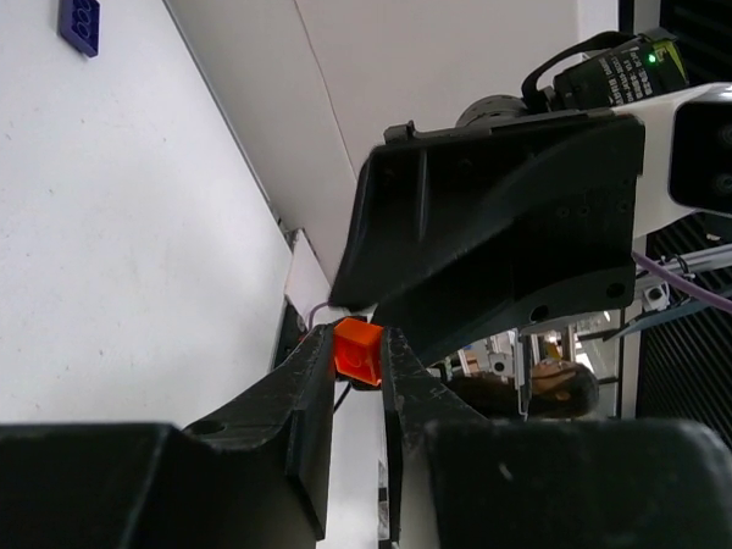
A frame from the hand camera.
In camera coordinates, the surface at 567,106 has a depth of 9.1 inches.
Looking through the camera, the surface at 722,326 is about 127.4 inches away.
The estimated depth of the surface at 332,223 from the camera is 36.4 inches.
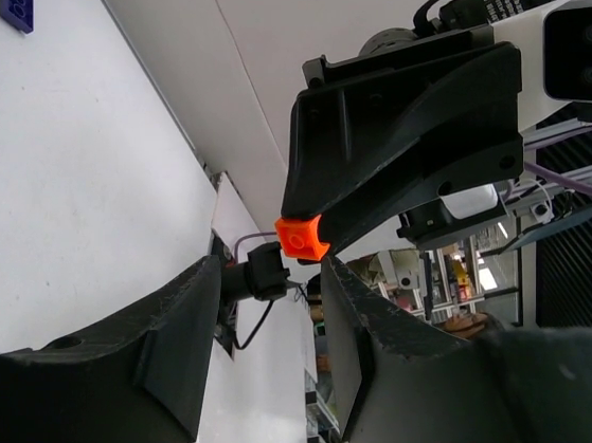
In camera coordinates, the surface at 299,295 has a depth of 49.2 inches.
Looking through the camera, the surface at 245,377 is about 28.3 inches away.
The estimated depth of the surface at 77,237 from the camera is 16.9 inches.
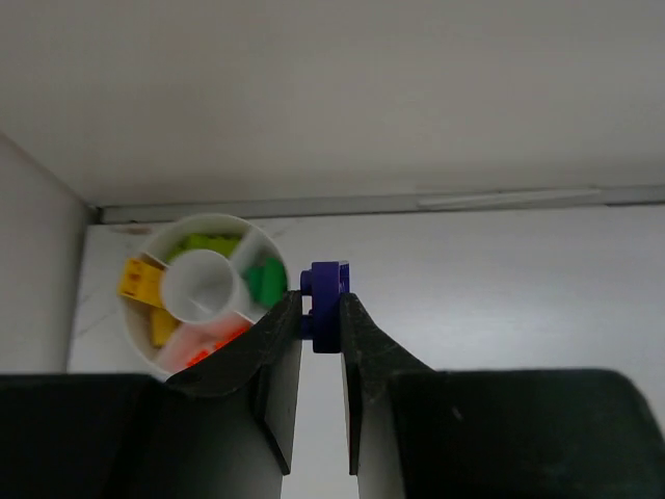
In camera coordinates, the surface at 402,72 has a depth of 12.2 inches.
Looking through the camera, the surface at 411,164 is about 18.0 inches away.
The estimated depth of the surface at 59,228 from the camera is 17.1 inches.
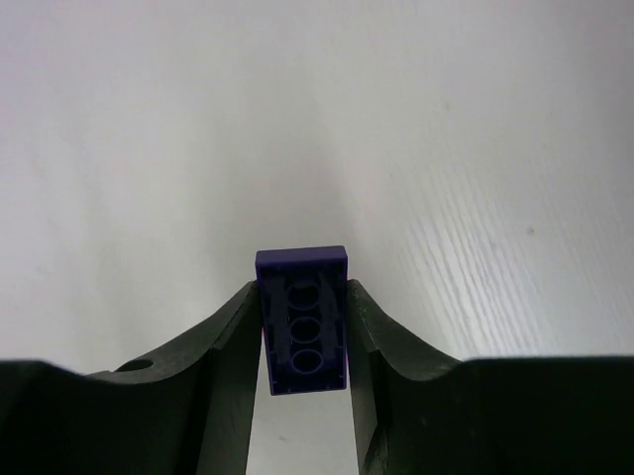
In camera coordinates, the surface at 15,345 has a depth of 10.8 inches.
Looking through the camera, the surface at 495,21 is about 8.7 inches away.
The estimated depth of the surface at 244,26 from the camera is 9.8 inches.
